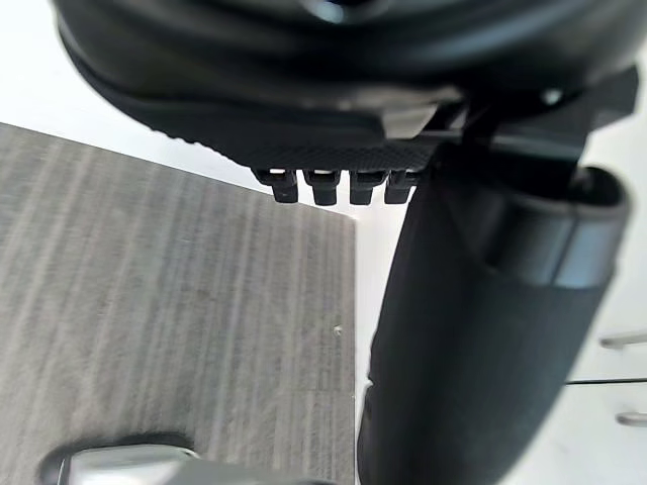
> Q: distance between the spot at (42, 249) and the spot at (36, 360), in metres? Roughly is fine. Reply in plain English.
Somewhere around 0.18 metres.
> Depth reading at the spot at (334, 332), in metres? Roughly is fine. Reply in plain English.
0.68 metres or so.
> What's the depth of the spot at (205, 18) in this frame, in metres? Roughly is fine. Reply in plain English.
About 0.04 metres from the camera.
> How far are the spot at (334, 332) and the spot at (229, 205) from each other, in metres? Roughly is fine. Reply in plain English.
About 0.37 metres.
